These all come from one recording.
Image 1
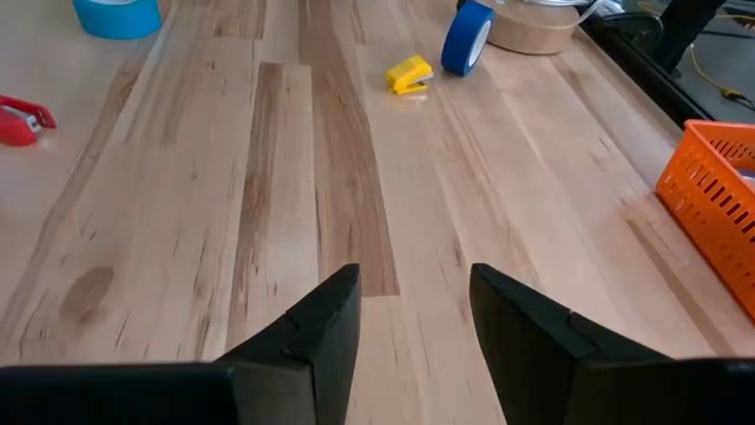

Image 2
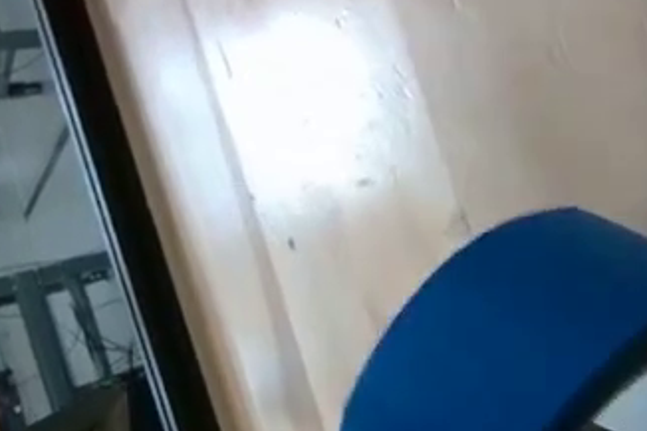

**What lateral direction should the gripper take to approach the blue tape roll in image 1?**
left

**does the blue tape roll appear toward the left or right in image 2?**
right

